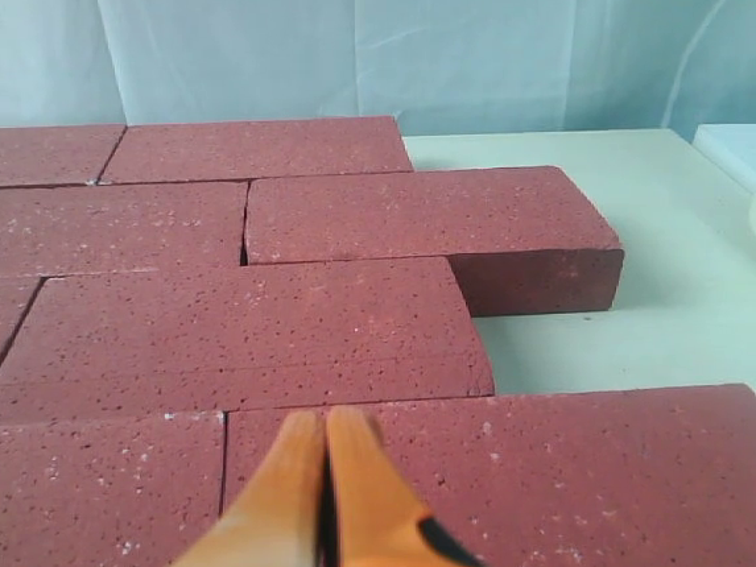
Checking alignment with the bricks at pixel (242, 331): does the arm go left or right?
Left
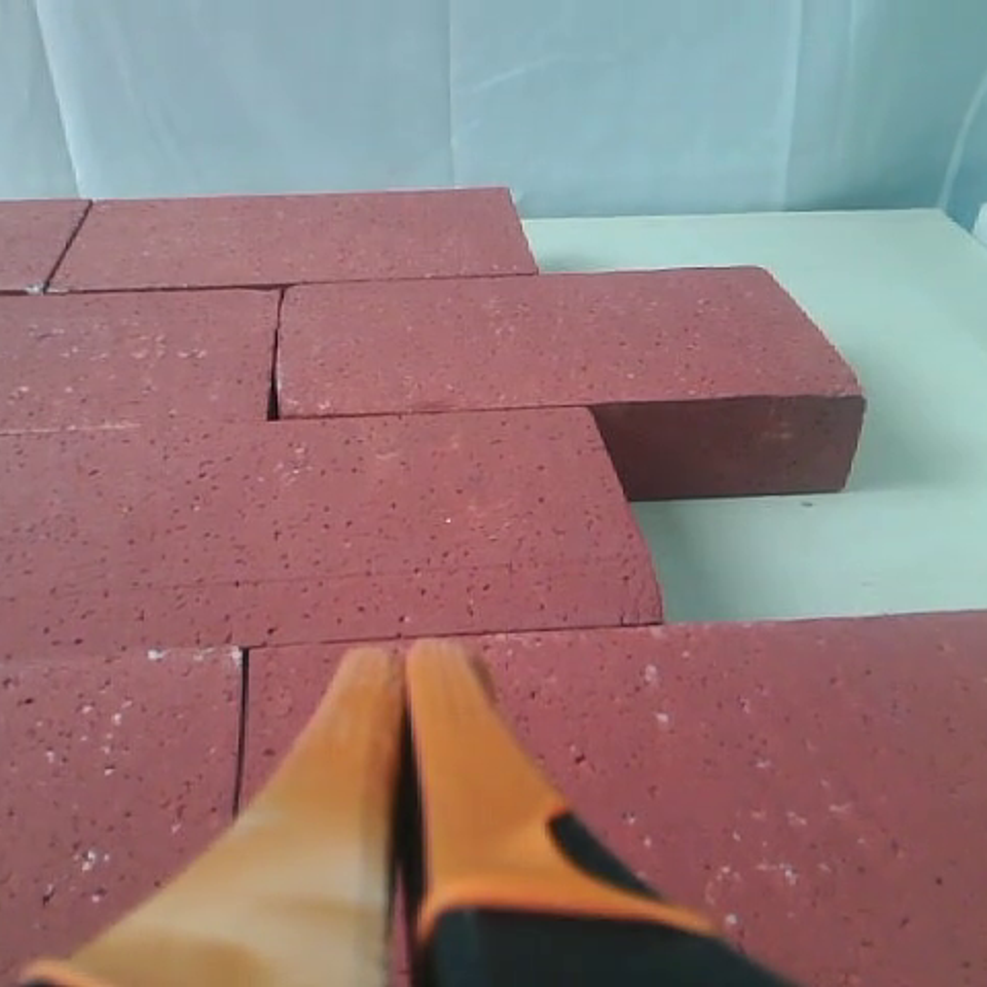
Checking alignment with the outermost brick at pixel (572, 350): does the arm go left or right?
Right
